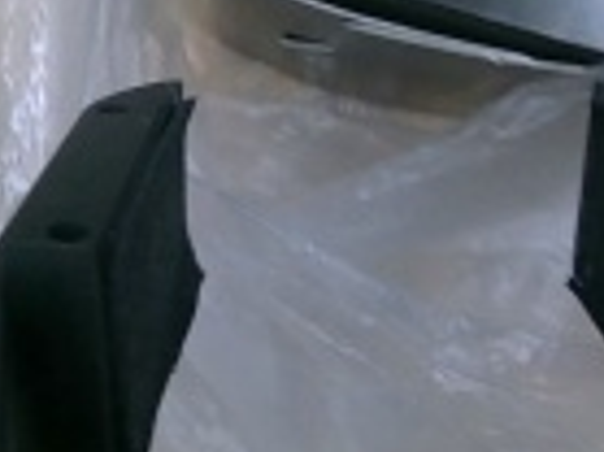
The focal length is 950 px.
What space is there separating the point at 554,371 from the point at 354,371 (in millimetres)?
32

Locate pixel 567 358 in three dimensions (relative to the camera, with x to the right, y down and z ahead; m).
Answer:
(0.041, 0.021, 0.148)

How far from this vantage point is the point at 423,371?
14.9cm

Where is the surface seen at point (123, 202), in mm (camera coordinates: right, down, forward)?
(-16, -2, 83)

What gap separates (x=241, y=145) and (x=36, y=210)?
6.8 centimetres

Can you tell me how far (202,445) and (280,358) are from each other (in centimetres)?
2.0

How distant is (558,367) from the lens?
5.87 inches

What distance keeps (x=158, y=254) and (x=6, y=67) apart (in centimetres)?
6.6

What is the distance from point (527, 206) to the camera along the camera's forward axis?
14.5 cm

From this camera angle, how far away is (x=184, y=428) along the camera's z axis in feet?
0.497

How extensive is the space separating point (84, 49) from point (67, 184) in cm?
6.3

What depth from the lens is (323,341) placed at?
0.147 metres

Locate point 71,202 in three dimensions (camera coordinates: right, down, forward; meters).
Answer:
(-0.020, -0.002, 0.083)

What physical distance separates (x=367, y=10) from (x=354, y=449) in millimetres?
80

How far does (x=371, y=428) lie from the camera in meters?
0.153

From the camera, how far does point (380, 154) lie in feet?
0.482

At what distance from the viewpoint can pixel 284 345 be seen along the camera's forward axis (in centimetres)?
14.6

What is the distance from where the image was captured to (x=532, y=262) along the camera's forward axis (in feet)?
0.482
